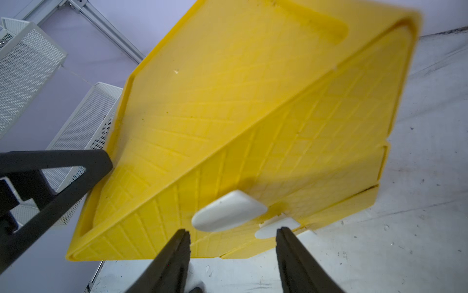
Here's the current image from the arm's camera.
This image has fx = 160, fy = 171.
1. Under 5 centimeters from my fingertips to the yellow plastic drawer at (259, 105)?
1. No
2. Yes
1.
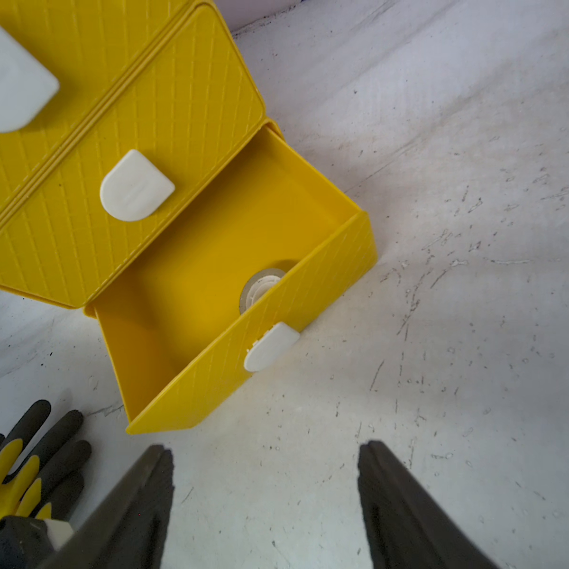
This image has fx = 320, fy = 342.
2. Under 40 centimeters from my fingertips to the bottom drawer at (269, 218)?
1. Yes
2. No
1.
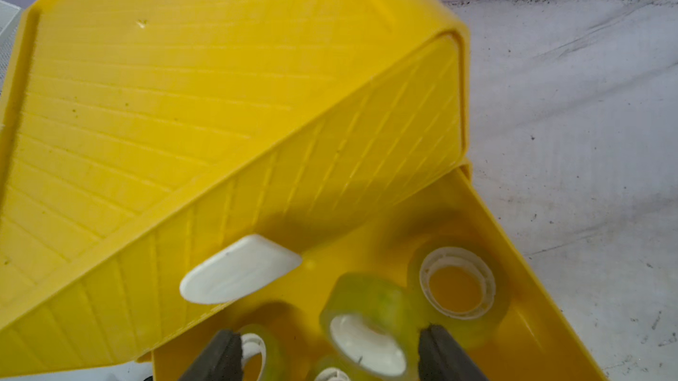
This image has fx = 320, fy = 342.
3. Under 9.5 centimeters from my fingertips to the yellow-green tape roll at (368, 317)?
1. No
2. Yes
2.
